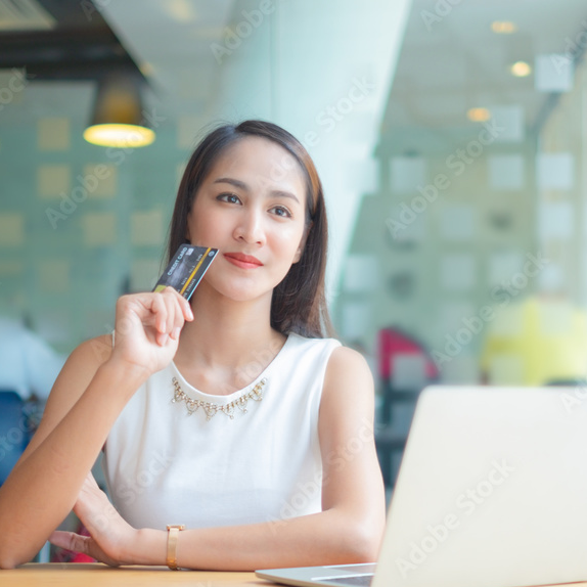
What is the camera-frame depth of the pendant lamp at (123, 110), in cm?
320.7
